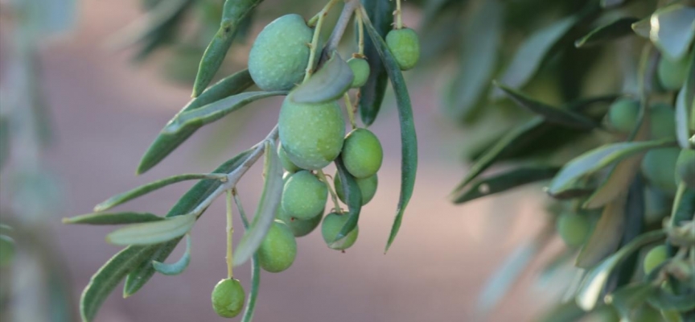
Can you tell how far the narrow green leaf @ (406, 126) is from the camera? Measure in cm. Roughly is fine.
32
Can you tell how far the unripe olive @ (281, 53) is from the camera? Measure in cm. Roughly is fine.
31
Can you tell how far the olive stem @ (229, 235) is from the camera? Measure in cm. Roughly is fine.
31
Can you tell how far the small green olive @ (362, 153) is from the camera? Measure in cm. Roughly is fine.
31
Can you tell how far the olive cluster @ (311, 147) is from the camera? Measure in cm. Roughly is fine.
30
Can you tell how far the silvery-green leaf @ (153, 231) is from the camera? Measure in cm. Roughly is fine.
29
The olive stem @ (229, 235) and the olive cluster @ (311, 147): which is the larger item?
olive cluster
